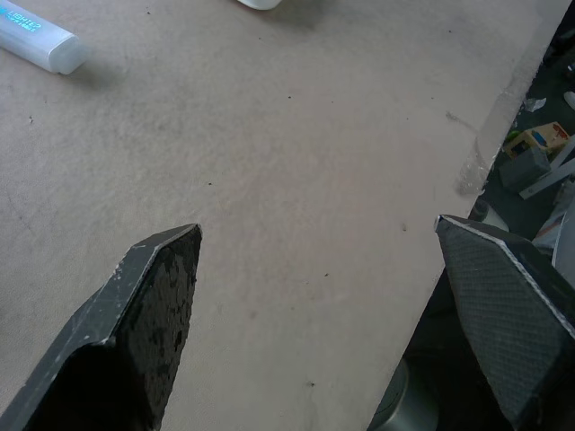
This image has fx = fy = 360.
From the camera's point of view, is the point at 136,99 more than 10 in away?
no
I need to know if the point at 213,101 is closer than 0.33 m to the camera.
yes
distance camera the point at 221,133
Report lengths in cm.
Looking through the camera, the point at 221,133 is about 18.7 cm away.
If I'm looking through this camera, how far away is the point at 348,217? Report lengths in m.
The point at 348,217 is at a depth of 0.189 m.
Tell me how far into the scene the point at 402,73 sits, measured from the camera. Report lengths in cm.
From where the picture was taken, the point at 402,73 is about 27.8 cm away.
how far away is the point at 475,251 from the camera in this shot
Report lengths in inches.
From the viewpoint of this photo, the point at 475,251 is 3.2 in away.
